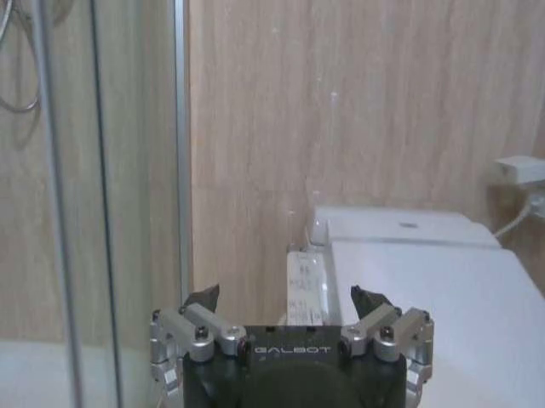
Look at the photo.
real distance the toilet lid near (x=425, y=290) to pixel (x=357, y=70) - 0.52 m
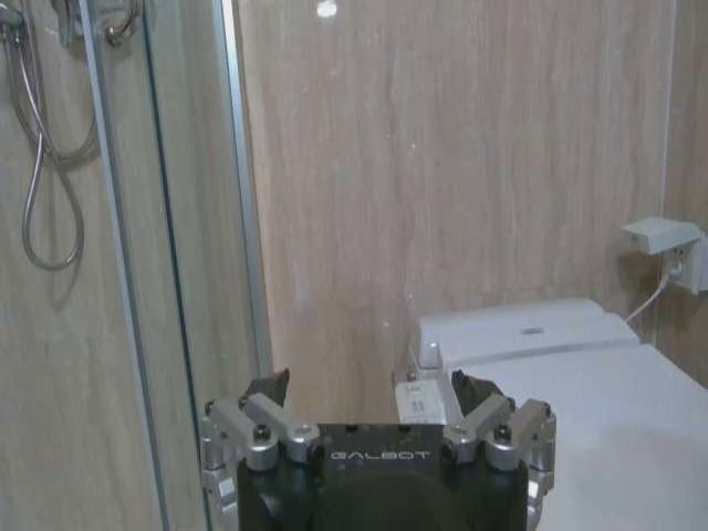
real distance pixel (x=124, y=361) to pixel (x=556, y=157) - 1.20 m
